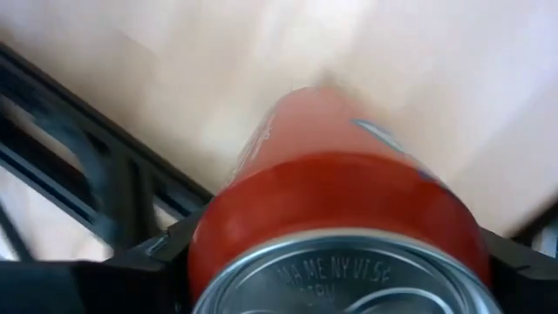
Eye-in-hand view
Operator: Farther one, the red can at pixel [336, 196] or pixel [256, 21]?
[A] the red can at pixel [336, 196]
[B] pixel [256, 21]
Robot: B
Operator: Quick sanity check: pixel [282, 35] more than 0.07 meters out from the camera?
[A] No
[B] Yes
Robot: B
